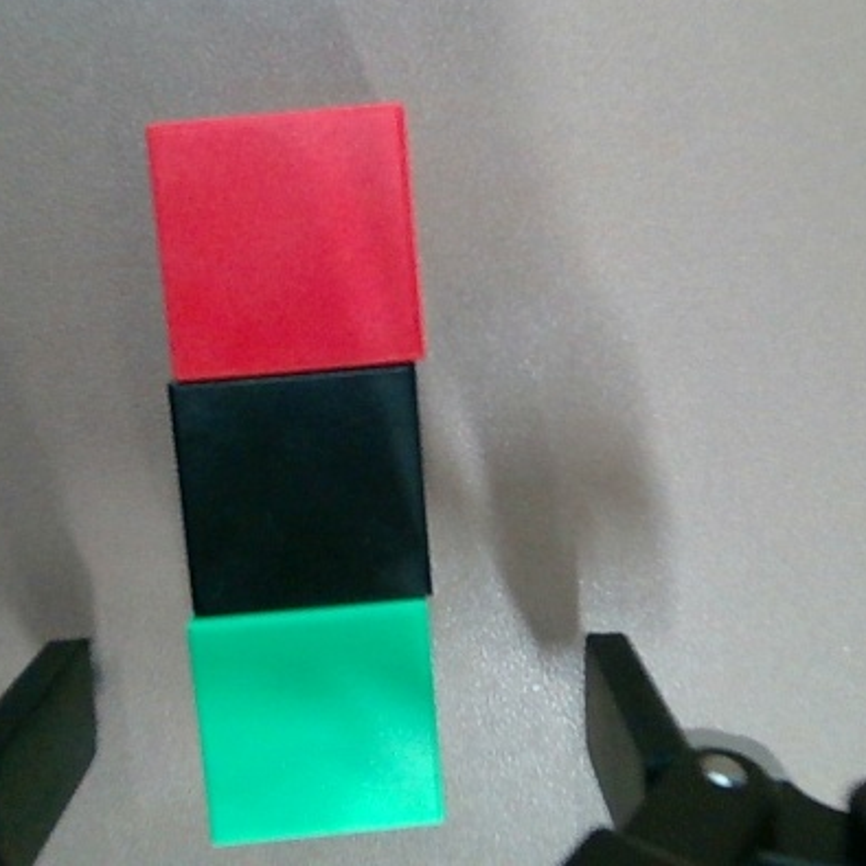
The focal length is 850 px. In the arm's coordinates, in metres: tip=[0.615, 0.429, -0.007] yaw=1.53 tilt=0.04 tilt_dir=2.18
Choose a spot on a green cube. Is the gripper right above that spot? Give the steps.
Green cube: at (321, 718)
Spot straight below the gripper: (339, 652)
Error right in the image ≈ -0.001 m
Error up in the image ≈ 0.010 m (as if seen from straight overhead; perspective puts the point's pixel below the landing spot)
Image right, in the arm's axes = (cos(yaw), sin(yaw)) = (cos(1.53), sin(1.53)) = (0.041, 0.999)
Image up, in the arm's axes = (-sin(yaw), cos(yaw)) = (-0.999, 0.041)
Move = error right × image right + error up × image up = -0.001 × (0.041, 0.999) + 0.010 × (-0.999, 0.041) = (-0.010, -0.001) m
Target = tip + move = (0.615, 0.429) + (-0.010, -0.001) = (0.605, 0.428) m
Length of the move = √((-0.010)² + (-0.001)²) = 0.010 m
Lined up (within 0.02 m)? 0.010 < 0.02, so yes
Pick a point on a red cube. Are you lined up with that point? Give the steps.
Red cube: at (286, 242)
Spot straight below the gripper: (339, 652)
Error right in the image ≈ -0.004 m
Error up in the image ≈ 0.077 m
Image right, in the arm's axes = (cos(yaw), sin(yaw)) = (cos(1.53), sin(1.53)) = (0.041, 0.999)
Image up, in the arm's axes = (-sin(yaw), cos(yaw)) = (-0.999, 0.041)
Move = error right × image right + error up × image up = -0.004 × (0.041, 0.999) + 0.077 × (-0.999, 0.041) = (-0.077, -0.001) m
Target = tip + move = (0.615, 0.429) + (-0.077, -0.001) = (0.538, 0.428) m
Length of the move = √((-0.077)² + (-0.001)²) = 0.077 m
Lined up (within 0.02 m)? 0.077 ≥ 0.02, so no
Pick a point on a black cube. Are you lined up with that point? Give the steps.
Black cube: at (299, 492)
Spot straight below the gripper: (339, 652)
Error right in the image ≈ -0.004 m
Error up in the image ≈ 0.044 m
Image right, in the arm's axes = (cos(yaw), sin(yaw)) = (cos(1.53), sin(1.53)) = (0.041, 0.999)
Image up, in the arm's axes = (-sin(yaw), cos(yaw)) = (-0.999, 0.041)
Move = error right × image right + error up × image up = -0.004 × (0.041, 0.999) + 0.044 × (-0.999, 0.041) = (-0.044, -0.002) m
Target = tip + move = (0.615, 0.429) + (-0.044, -0.002) = (0.571, 0.427) m
Length of the move = √((-0.044)² + (-0.002)²) = 0.044 m
Lined up (within 0.02 m)? 0.044 ≥ 0.02, so no
